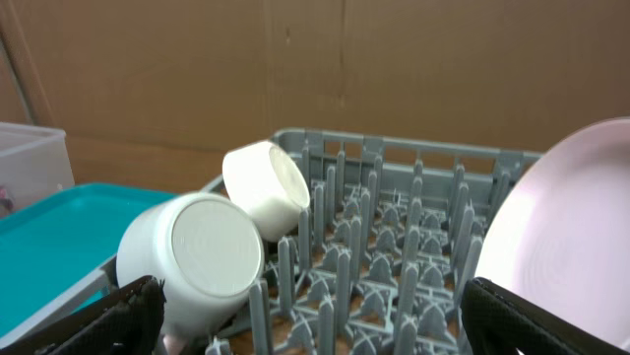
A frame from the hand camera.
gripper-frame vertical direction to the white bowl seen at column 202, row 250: down
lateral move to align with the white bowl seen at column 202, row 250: left: 3 inches
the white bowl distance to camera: 10 inches
